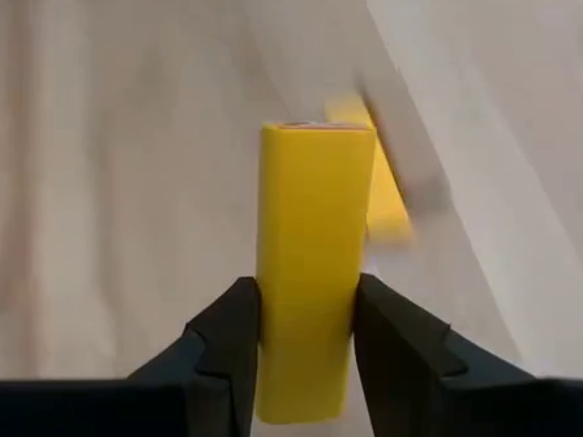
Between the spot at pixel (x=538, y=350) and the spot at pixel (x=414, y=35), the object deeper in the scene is the spot at pixel (x=414, y=35).
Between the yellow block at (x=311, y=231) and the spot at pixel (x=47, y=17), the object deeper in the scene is the spot at pixel (x=47, y=17).
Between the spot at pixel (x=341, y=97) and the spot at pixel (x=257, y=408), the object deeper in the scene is the spot at pixel (x=341, y=97).
